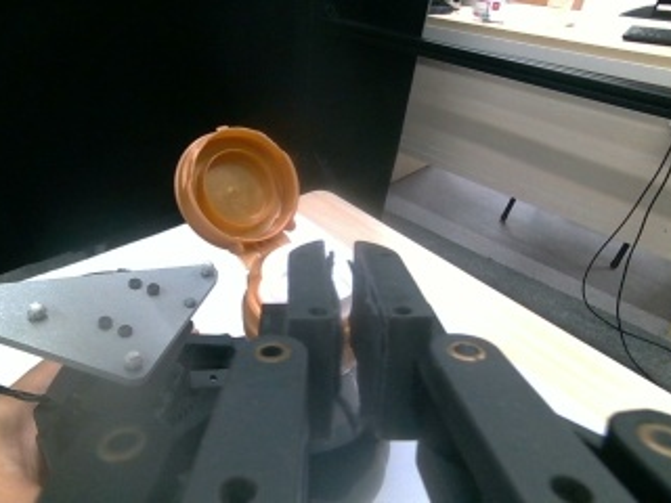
Operator: Range to the point at 370,185 in metres? Tell me briefly.
Robot: 1.53 m or so.
Operator: Are the camera and the cap seen at 235,189 more than 0.29 m apart? Answer yes or no.
Robot: No
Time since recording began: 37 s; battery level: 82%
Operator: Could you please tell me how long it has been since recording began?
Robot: 37 s
Operator: i need the depth for the point at 430,84
(in metres) Tell me briefly.
Robot: About 1.59 m from the camera.
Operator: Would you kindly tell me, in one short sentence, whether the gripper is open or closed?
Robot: The gripper is almost closed, with only a narrow gap between its fingers.
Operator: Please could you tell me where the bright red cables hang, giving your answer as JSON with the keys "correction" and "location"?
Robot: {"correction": "The cables are black, not bright red.", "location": "right side of the photo"}
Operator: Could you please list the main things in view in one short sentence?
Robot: There is a dark gripper, a round orange lid flipped open, a silver metal plate with bolts, part of a hand, a light tabletop and a desk behind.
